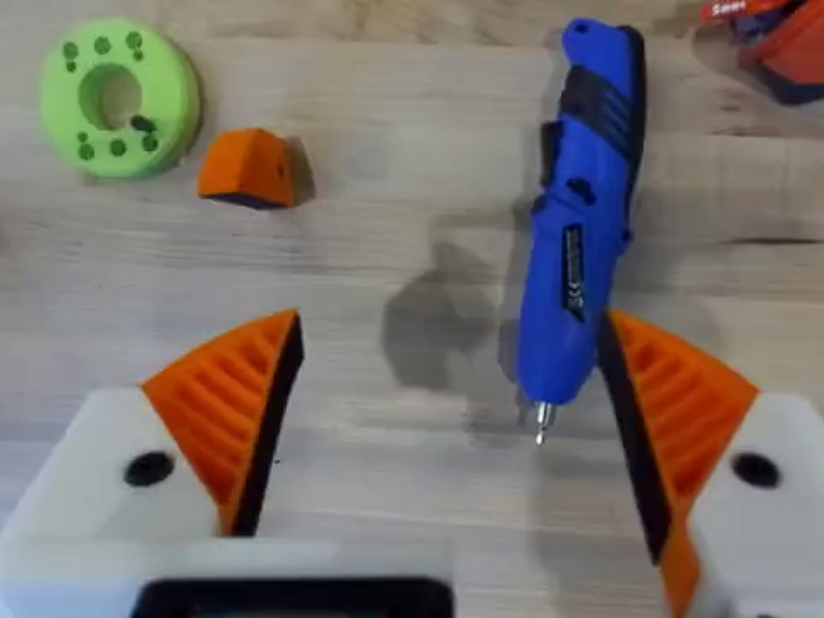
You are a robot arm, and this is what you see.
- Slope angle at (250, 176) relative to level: 86 degrees
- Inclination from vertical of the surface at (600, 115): 84 degrees
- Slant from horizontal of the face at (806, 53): 76 degrees
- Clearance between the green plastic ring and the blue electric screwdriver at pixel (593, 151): 0.195 m
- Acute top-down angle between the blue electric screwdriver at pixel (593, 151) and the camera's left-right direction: 83 degrees
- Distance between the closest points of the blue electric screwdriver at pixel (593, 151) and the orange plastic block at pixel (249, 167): 0.130 m
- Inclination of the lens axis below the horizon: 82 degrees
